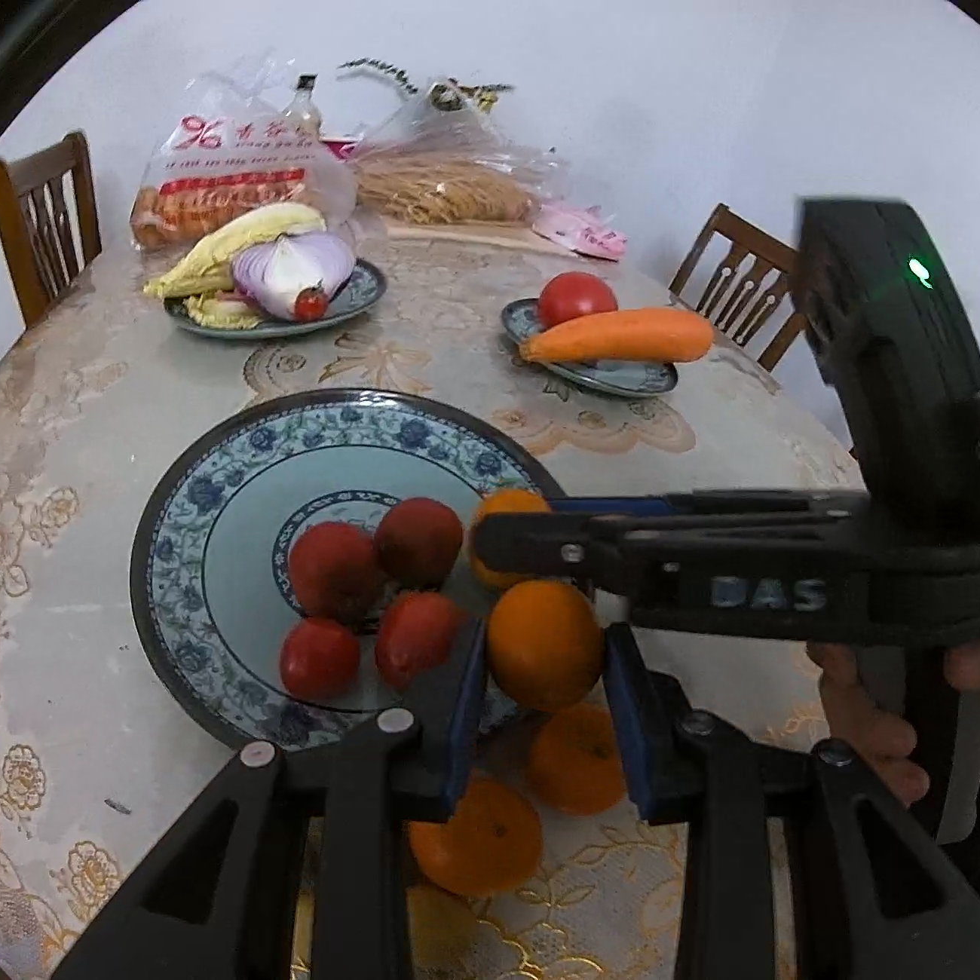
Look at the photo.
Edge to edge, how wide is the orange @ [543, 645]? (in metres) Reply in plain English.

The width of the orange @ [543, 645] is 0.029 metres.

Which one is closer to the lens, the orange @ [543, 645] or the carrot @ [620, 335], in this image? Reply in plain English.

In this photo, of the orange @ [543, 645] and the carrot @ [620, 335], the one closer to the camera is the orange.

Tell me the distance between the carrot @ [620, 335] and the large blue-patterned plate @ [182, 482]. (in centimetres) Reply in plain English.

Going straight from the carrot @ [620, 335] to the large blue-patterned plate @ [182, 482] covers 27.3 centimetres.

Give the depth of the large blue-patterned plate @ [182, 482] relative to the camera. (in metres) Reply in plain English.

The estimated depth of the large blue-patterned plate @ [182, 482] from the camera is 0.143 metres.

